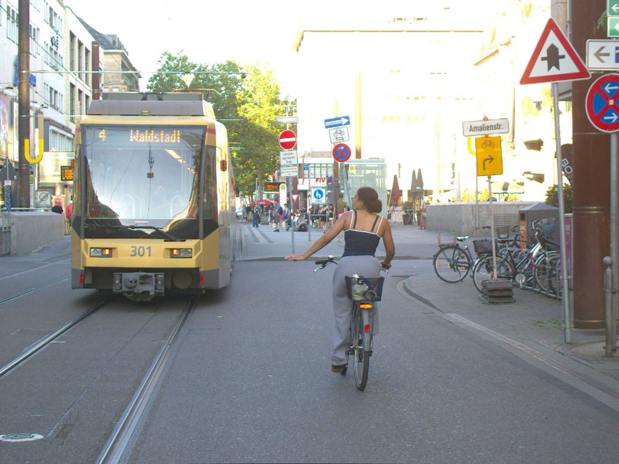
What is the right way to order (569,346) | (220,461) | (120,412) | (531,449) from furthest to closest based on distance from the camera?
(569,346), (120,412), (531,449), (220,461)

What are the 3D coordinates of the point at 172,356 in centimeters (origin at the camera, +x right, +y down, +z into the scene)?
(-145, 131, 1406)

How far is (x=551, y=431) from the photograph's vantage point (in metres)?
9.40

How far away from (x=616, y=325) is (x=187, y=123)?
7277 millimetres

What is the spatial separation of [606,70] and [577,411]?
14.1 feet

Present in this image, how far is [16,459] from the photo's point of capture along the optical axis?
8070 millimetres

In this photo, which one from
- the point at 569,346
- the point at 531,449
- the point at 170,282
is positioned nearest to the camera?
the point at 531,449

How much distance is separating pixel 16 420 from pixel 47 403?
2.95 ft

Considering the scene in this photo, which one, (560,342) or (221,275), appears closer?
(560,342)

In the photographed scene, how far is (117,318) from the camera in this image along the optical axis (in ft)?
61.1

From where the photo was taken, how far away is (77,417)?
9.71m

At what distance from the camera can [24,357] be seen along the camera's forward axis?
13876 millimetres

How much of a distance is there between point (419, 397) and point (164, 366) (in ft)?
10.5

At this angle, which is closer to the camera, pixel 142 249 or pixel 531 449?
pixel 531 449

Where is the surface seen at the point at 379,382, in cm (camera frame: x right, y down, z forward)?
(56, 119, 1058)

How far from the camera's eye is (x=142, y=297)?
19.8 metres

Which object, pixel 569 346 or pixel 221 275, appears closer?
pixel 569 346

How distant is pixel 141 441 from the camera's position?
8.81 m

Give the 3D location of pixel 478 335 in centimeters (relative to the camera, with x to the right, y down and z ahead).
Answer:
(211, 129, 1661)

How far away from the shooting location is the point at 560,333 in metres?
16.8

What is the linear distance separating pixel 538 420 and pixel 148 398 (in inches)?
125

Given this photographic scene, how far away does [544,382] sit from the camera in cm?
1214

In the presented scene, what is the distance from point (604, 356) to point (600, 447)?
5.67 metres
